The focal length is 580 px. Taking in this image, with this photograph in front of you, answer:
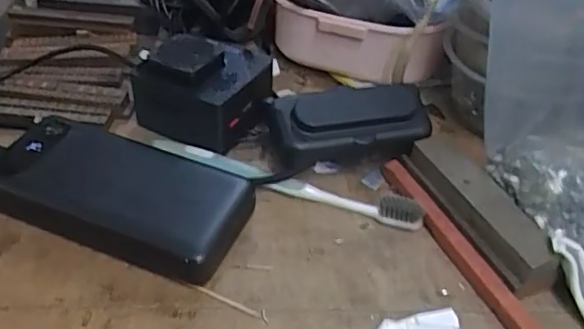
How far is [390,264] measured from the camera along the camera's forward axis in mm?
339

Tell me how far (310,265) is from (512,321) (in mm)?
112

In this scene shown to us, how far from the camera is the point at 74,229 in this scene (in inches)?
13.12

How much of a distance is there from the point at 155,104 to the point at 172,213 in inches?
4.41

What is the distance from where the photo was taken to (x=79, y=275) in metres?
0.32

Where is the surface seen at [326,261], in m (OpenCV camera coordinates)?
(0.020, 0.057, 0.342)

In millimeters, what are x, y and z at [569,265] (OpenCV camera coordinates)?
(148, 54, 311)

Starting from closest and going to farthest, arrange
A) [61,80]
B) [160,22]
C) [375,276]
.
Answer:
[375,276] → [61,80] → [160,22]

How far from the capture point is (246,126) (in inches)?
15.89

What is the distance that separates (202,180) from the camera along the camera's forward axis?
347 millimetres

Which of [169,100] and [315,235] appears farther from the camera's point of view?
[169,100]

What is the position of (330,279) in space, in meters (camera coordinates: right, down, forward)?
(0.022, 0.066, 0.331)

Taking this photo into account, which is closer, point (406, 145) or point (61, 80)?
point (406, 145)

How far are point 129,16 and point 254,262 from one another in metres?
0.28

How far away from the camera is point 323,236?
1.162ft

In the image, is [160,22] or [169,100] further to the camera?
[160,22]

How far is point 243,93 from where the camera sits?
38.8cm

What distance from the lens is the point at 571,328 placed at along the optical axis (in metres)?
0.31

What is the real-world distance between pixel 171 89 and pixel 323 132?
0.11m

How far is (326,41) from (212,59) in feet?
0.35

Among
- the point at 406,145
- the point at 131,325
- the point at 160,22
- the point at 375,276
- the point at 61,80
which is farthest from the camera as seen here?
the point at 160,22

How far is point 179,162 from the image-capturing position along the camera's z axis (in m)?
0.36

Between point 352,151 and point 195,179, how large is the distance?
104mm
